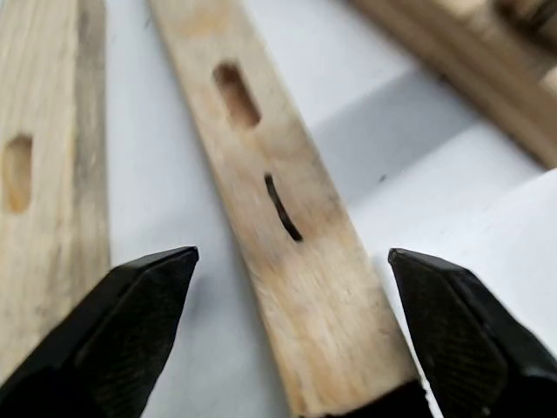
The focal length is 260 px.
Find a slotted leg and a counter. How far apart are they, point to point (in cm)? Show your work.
Slotted leg: at (287, 218), depth ≈ 9.0 cm
Counter: at (165, 174), depth ≈ 11.7 cm
Gap across the image ≈ 5.8 cm
Depth gap = 11.7 - 9.0 = 2.7 cm
Total distance = sqrt(gap across the image^2 + depth gap^2) = sqrt(5.8^2 + 2.7^2) = 6.4 cm
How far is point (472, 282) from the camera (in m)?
0.063
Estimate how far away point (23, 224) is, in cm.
9.2
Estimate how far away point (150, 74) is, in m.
0.131
